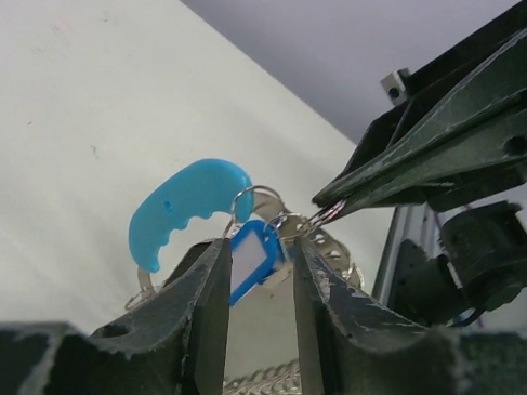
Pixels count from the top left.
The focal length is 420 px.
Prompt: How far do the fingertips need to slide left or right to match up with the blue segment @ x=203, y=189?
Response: left by 2.7 centimeters

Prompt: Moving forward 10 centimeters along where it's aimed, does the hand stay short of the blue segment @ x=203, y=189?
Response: no

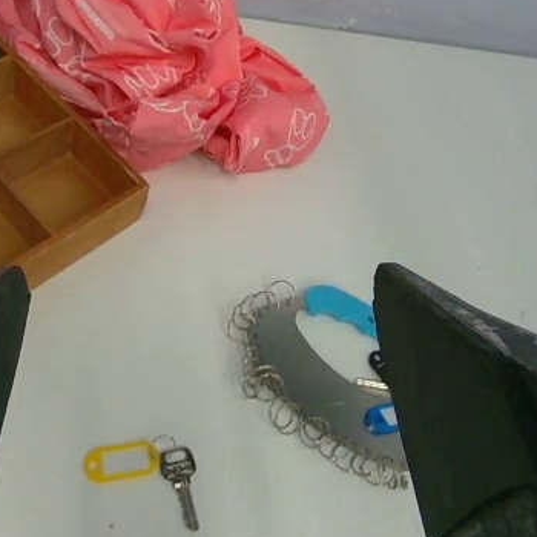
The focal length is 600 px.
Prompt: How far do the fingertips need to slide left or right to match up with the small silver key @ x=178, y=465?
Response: left by 1.6 centimeters

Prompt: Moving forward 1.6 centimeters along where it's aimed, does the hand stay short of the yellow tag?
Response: yes

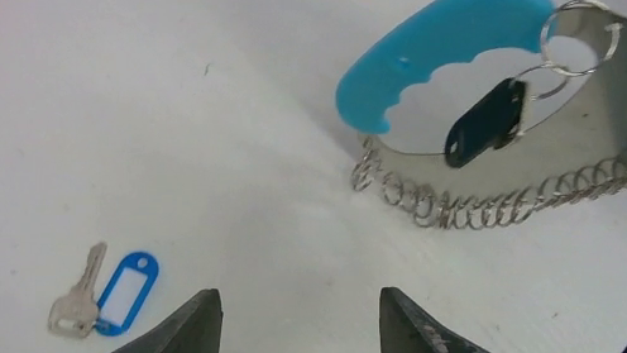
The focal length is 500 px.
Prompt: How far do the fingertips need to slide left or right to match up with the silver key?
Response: left by 11.7 centimeters

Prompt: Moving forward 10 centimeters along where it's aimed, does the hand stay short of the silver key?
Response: no

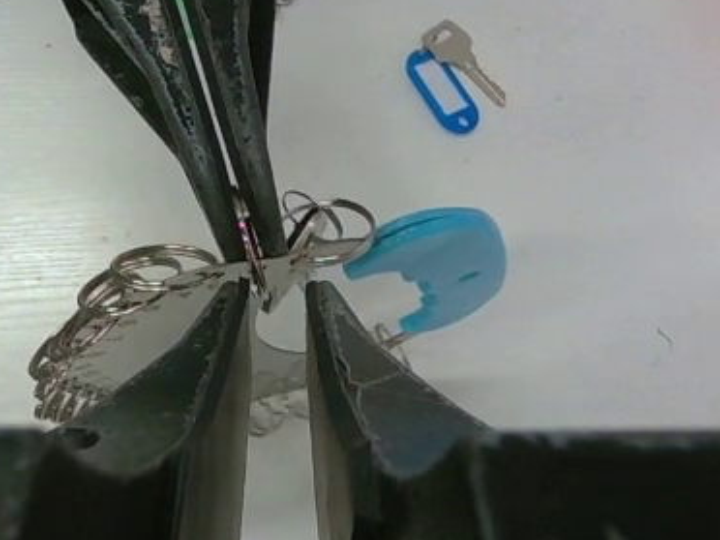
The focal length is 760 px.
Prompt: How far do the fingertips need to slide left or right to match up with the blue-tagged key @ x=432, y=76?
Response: right by 7.3 centimeters

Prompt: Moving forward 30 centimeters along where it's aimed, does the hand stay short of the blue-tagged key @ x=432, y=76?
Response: no

